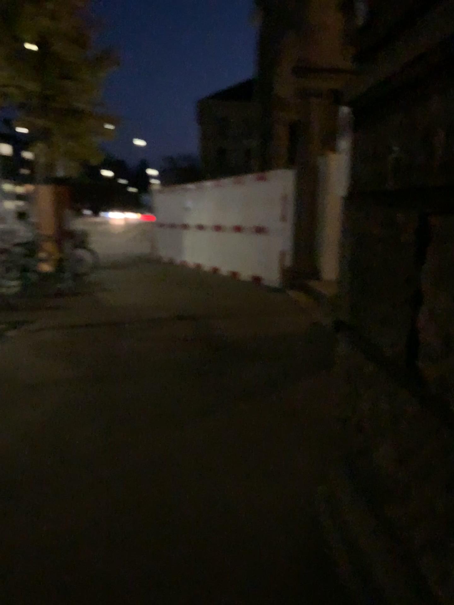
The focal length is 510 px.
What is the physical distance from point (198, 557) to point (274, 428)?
1.32 meters

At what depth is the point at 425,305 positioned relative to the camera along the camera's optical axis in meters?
1.36

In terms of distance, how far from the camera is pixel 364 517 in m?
1.83

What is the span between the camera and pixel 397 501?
5.01 feet

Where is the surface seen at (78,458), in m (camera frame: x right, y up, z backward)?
(-0.83, -0.92, -2.88)

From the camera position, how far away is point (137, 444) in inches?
120

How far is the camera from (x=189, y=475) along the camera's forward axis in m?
2.68

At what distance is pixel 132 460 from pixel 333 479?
1.16m

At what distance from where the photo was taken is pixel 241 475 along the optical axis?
2.68 m

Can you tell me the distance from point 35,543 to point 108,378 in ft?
7.09

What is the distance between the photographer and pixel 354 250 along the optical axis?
194cm

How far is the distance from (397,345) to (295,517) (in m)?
1.16

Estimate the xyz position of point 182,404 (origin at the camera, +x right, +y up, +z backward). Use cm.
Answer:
(-32, -78, -369)

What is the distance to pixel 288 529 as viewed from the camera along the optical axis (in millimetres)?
2215

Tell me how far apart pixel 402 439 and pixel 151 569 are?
1.13 metres

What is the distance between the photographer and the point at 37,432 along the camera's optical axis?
10.6 feet

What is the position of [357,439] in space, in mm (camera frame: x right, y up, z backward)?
(499, -547, -1945)
